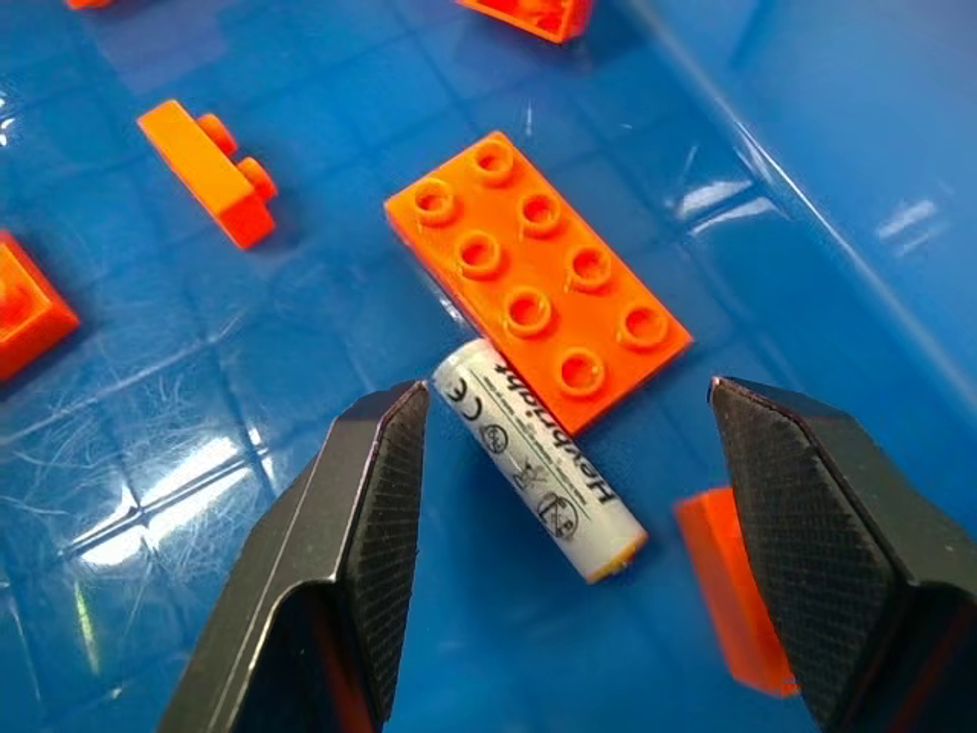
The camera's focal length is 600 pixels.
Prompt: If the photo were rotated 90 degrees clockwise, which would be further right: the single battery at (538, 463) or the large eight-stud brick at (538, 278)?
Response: the large eight-stud brick

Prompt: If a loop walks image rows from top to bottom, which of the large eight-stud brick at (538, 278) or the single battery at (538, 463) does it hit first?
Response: the large eight-stud brick

